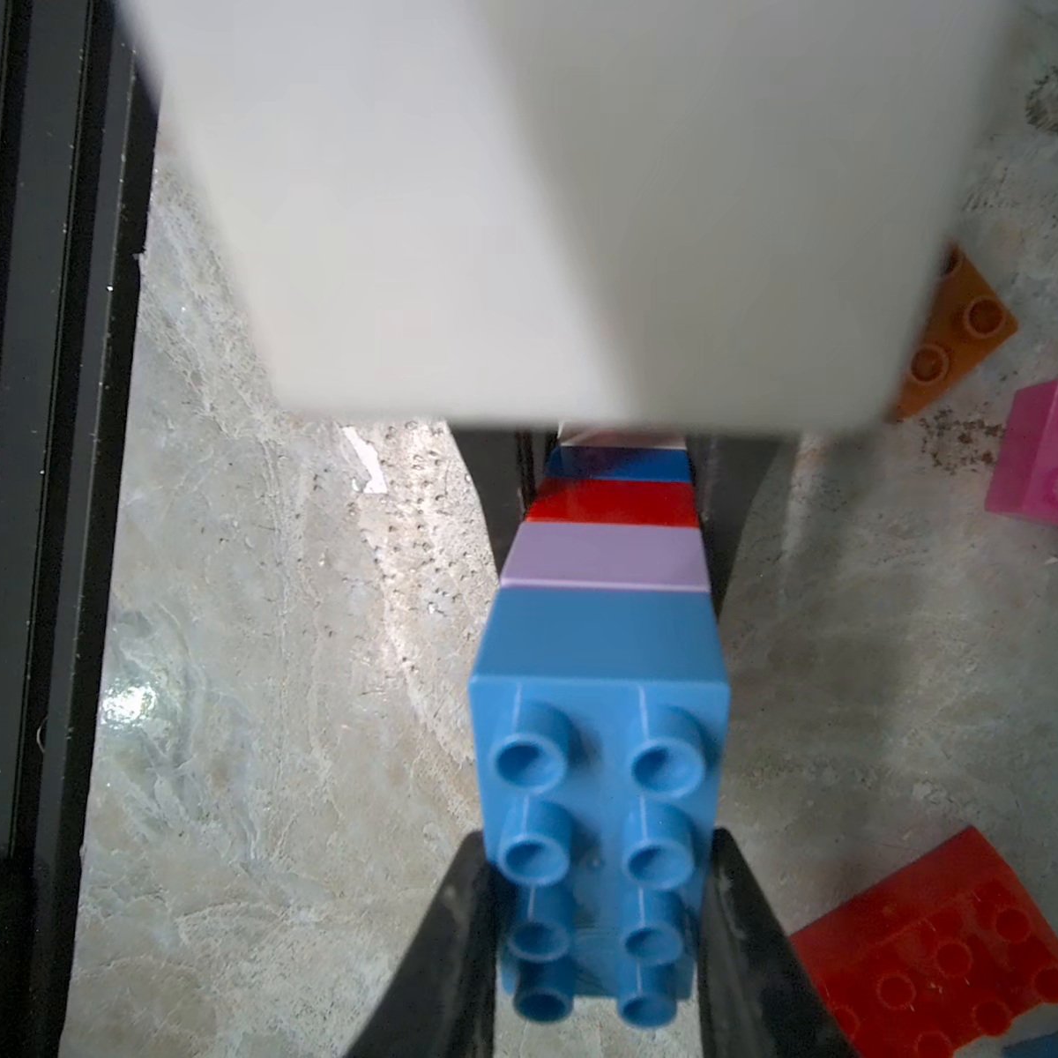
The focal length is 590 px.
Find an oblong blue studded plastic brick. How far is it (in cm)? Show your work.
Pixel: (657, 850)
Endpoints: (658, 803), (658, 890)
Apparent size = 890 - 803 = 87 px
Real size ≈ 1.2 cm
Depth = focal length · real size / apparent size = 590 · 1.2 / 87 = 8.1 cm
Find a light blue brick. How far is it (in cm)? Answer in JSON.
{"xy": [599, 692], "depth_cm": 7.5}
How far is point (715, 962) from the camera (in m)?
0.082
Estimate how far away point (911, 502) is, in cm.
16.1
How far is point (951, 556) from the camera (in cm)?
16.1
